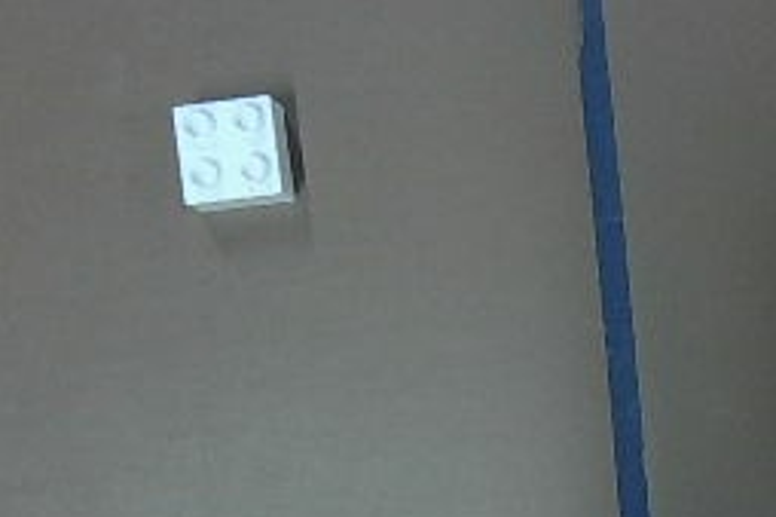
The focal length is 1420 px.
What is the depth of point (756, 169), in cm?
47.1
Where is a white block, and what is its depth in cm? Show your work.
Pixel: (233, 145)
Edges: (178, 161), (290, 147)
Size in pixels = √((290 - 178)² + (161 - 147)²) = 113 px
Actual size ≈ 3.6 cm
Distance from the camera = focal length · actual size / size in pixels = 1420 · 3.6 / 113 = 45.2 cm
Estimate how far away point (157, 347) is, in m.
0.473
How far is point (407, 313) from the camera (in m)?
0.472
